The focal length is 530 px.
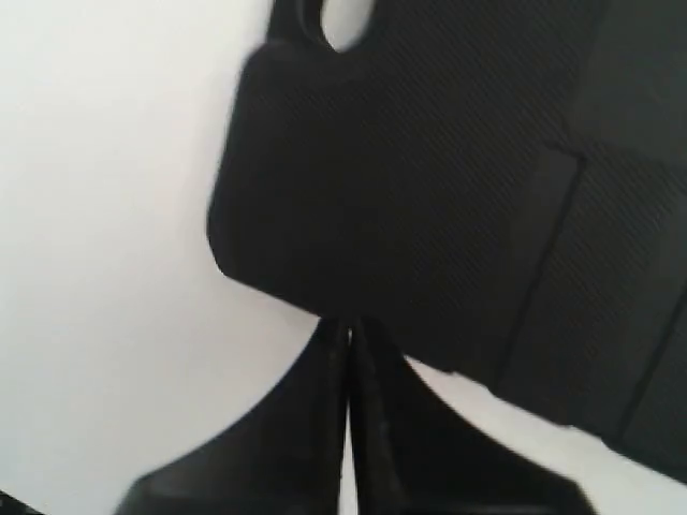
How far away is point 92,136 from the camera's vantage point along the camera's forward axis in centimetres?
26.1

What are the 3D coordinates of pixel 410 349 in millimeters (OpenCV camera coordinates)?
(22, 37, 172)

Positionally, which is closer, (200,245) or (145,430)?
(200,245)

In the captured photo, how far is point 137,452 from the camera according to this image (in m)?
0.291

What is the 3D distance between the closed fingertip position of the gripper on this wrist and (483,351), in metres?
0.062

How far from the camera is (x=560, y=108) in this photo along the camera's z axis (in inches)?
5.87

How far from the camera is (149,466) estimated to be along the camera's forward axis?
290 mm

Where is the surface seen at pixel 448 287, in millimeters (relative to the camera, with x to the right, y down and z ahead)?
(33, 16, 164)

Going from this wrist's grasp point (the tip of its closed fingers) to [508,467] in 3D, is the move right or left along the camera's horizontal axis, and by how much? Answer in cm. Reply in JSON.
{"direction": "right", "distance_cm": 1.7}

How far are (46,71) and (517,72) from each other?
23.1 centimetres

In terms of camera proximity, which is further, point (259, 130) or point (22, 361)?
point (22, 361)

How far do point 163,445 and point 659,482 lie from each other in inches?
9.08

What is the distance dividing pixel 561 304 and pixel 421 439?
104mm

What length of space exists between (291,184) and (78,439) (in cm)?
22.9

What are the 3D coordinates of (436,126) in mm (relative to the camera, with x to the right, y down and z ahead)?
(28, -33, 157)

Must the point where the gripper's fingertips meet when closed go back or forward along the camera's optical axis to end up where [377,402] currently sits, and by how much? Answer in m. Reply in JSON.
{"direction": "back", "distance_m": 0.040}

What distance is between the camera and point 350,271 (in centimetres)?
17.2

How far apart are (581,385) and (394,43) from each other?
0.115 metres

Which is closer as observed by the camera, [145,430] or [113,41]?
[113,41]

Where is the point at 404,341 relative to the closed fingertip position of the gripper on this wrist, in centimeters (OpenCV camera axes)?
(1.8, 0.1, 5.1)

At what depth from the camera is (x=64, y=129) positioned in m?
0.265

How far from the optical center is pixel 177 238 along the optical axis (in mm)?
255

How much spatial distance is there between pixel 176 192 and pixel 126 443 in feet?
0.479

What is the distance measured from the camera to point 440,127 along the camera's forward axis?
157 millimetres

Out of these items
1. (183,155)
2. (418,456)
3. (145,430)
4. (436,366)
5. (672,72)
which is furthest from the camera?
(145,430)

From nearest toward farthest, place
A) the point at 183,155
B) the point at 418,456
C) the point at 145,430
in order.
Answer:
the point at 418,456, the point at 183,155, the point at 145,430

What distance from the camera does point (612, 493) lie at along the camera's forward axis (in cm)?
20.6
